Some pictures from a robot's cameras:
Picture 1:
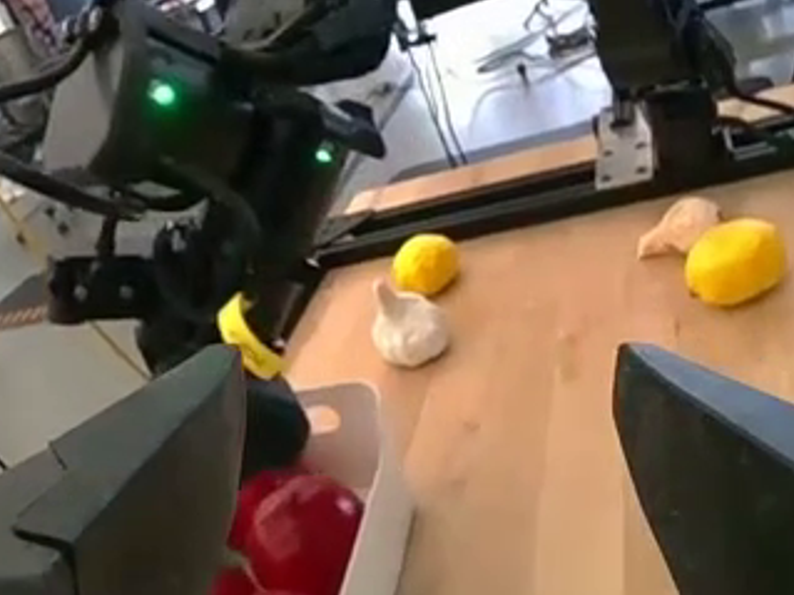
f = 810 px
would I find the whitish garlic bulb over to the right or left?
Right
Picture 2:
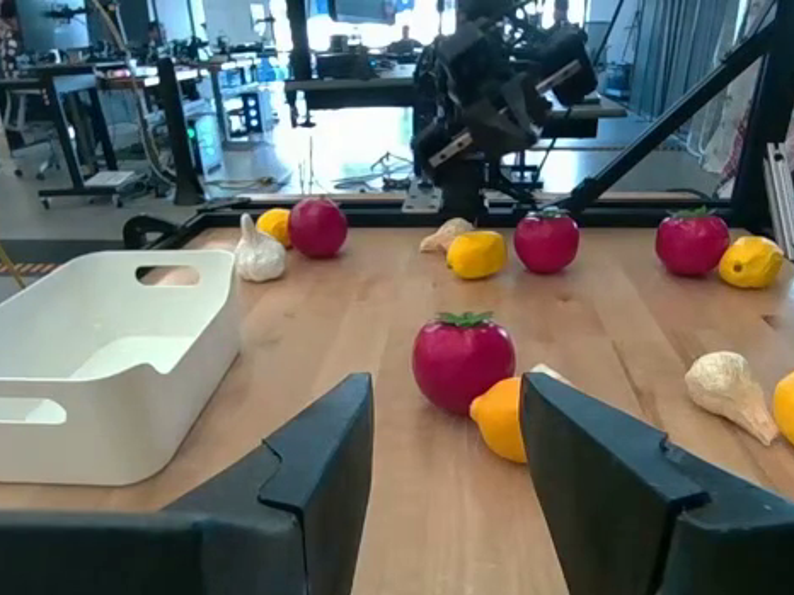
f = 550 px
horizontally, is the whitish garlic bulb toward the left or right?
Right
